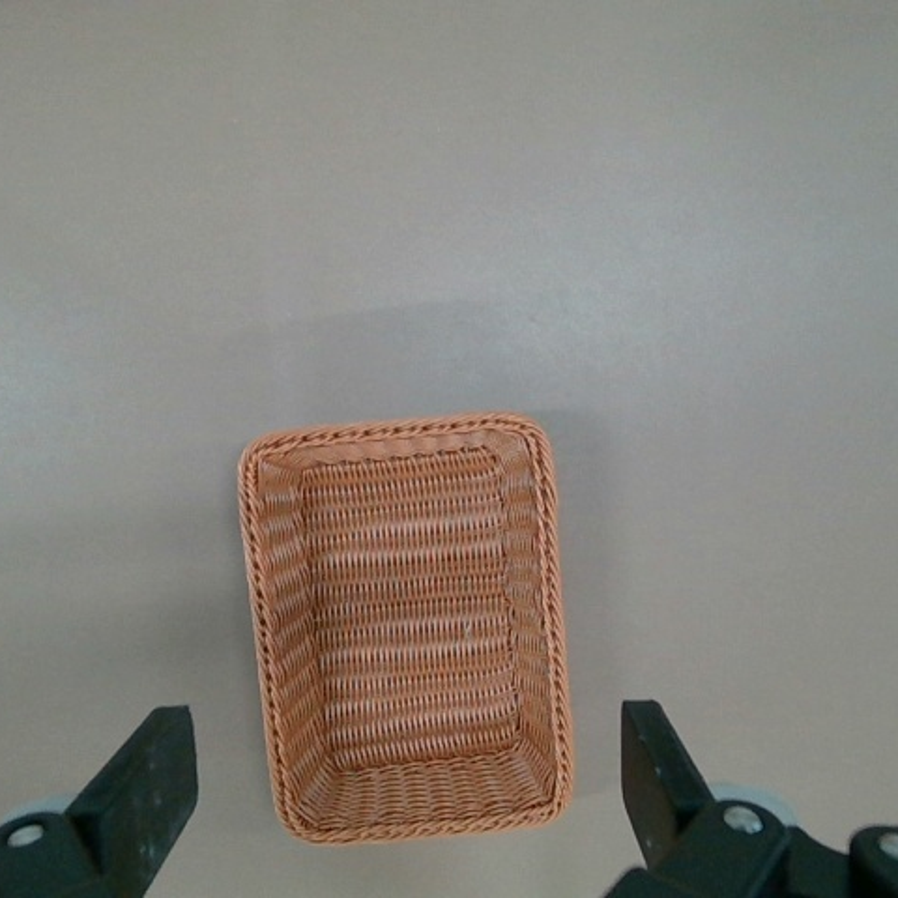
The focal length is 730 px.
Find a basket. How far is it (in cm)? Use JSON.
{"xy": [401, 537], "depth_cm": 61.4}
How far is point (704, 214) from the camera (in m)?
0.594
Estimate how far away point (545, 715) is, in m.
0.588
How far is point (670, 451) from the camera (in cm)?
61.3
